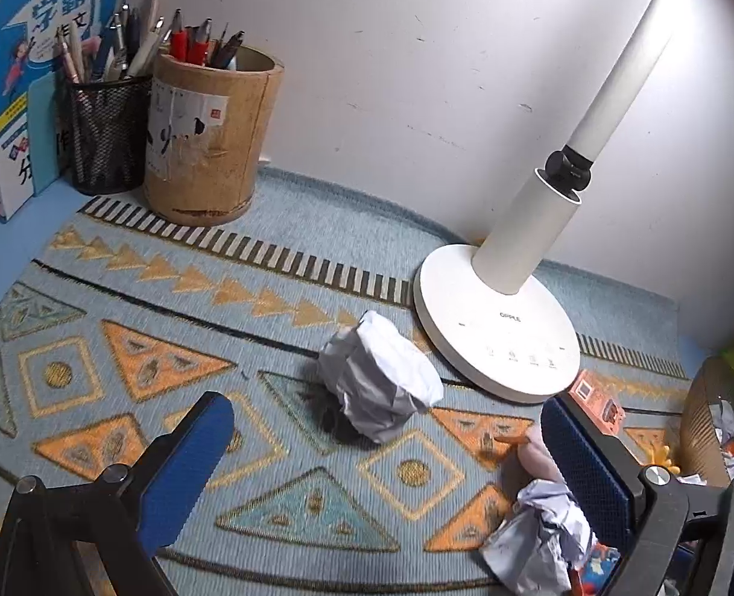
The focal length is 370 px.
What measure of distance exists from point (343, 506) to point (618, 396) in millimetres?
280

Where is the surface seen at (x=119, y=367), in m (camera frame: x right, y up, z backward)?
(-0.133, -0.038, -0.164)

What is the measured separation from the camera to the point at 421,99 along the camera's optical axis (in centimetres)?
27.0

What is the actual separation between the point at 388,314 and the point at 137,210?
8.35 inches

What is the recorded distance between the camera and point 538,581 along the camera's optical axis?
4.85 inches

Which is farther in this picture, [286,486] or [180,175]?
[180,175]

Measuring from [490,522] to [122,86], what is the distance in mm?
375

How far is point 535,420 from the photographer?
23.6cm

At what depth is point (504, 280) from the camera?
0.958ft

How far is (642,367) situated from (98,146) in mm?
581

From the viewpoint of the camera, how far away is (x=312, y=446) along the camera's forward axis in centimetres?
17.7

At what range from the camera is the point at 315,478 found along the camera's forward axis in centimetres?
16.6

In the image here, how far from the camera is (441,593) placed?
13.8cm

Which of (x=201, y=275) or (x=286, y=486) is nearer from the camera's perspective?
(x=286, y=486)

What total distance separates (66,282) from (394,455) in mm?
229

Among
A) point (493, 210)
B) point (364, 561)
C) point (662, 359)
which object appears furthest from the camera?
point (662, 359)

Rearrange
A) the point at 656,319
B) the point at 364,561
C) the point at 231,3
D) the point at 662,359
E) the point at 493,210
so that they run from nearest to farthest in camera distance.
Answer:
the point at 364,561 < the point at 231,3 < the point at 493,210 < the point at 662,359 < the point at 656,319

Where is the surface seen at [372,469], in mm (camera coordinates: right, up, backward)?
(2, -89, -179)

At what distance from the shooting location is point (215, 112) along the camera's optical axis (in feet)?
0.64

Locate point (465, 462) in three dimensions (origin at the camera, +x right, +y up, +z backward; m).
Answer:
(0.057, -0.097, -0.198)

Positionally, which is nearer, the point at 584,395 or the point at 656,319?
the point at 584,395

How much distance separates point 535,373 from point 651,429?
6.87 inches

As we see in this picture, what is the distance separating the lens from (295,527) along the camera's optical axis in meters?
0.14
